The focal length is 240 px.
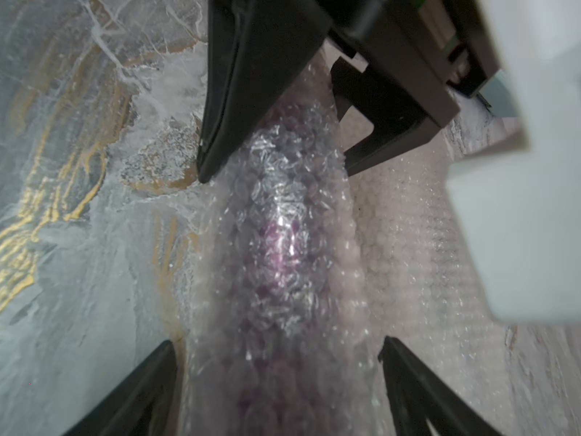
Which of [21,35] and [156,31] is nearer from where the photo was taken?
[21,35]

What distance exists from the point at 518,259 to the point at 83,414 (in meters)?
0.143

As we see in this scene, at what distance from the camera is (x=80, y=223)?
3.87 inches

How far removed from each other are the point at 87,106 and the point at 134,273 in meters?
0.077

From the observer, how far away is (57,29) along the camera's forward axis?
0.371 ft

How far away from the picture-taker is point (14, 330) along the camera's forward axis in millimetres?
81

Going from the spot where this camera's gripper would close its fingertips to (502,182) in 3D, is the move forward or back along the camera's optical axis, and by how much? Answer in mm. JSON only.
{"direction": "back", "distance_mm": 35}

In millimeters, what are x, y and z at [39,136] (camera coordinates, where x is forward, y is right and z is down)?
(99, -107, -32)

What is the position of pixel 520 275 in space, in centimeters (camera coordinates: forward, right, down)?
(6.3, 5.8, 1.3)

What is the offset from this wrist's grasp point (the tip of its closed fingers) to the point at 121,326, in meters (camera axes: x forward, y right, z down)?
(0.000, -0.066, -0.009)

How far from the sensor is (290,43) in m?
0.072

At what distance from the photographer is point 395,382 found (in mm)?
88

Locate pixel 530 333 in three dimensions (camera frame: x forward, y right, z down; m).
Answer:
(0.263, 0.248, 0.111)

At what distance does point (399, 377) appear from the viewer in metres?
0.086

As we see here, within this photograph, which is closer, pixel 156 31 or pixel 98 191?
pixel 98 191

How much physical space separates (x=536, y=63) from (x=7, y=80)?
18.0cm

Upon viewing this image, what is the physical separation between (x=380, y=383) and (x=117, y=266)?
0.412ft

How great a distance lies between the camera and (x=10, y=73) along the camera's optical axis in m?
0.100

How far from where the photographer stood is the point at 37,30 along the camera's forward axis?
0.357 feet

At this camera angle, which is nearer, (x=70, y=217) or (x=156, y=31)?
(x=70, y=217)

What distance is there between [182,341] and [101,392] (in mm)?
30

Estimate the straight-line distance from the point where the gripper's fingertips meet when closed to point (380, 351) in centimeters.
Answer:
8.9

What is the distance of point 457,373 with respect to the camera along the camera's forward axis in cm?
18.9

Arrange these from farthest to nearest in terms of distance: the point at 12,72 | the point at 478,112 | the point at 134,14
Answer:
1. the point at 478,112
2. the point at 134,14
3. the point at 12,72

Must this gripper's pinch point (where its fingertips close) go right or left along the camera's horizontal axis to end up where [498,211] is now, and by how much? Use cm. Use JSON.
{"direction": "right", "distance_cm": 5.5}

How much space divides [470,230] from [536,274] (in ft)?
0.052

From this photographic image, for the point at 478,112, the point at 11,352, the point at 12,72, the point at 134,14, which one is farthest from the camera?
the point at 478,112
